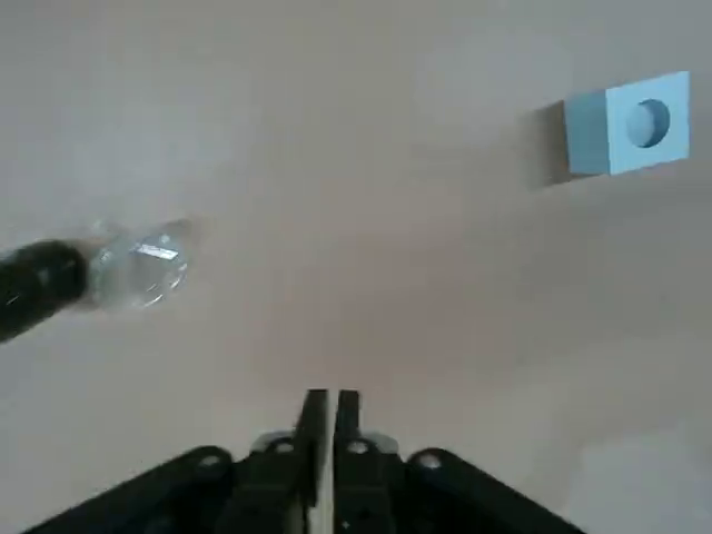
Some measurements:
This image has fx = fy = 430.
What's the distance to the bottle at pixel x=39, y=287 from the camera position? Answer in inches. around 18.6 in
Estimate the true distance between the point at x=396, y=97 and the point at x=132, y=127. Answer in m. around 0.305 m
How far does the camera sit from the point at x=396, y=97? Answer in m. around 0.499 m
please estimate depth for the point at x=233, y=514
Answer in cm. around 7.7 cm
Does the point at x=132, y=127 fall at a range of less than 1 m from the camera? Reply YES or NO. YES
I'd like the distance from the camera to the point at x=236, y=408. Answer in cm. around 59.6 cm
